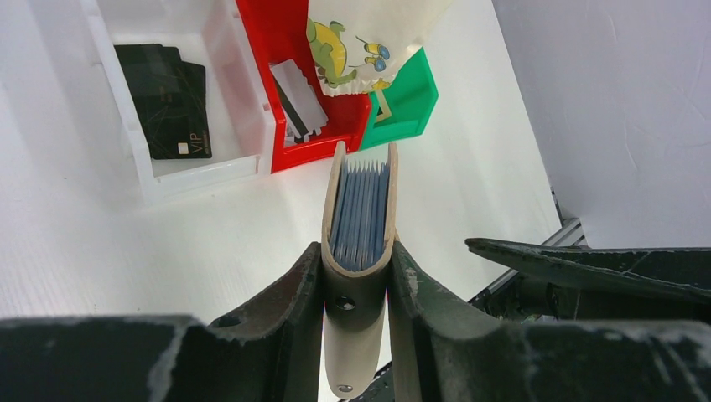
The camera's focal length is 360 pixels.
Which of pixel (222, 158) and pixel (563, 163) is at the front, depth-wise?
pixel (222, 158)
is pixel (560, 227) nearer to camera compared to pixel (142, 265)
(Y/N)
N
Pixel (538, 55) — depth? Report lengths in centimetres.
79.2 cm
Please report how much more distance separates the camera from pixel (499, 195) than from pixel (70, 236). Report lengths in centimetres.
36.6 cm
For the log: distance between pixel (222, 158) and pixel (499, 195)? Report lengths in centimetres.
49.2 cm
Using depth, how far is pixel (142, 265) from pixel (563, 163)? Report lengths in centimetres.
83.7 cm
